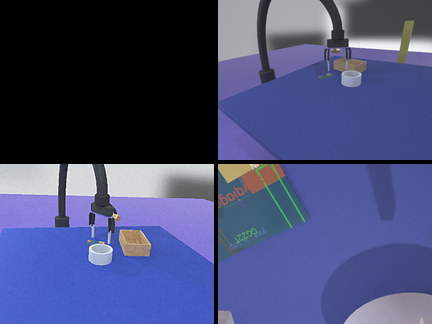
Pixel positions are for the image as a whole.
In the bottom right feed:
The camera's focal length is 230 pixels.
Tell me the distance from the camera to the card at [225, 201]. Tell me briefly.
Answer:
Estimated at 12.8 cm.
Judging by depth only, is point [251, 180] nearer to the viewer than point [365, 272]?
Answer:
Yes
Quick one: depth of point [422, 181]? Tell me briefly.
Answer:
Estimated at 12.3 cm.
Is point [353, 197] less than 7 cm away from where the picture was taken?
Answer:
No
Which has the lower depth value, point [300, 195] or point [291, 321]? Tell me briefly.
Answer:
Point [300, 195] is the nearer one.
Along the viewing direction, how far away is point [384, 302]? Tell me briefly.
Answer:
The camera is 15.4 cm from point [384, 302].
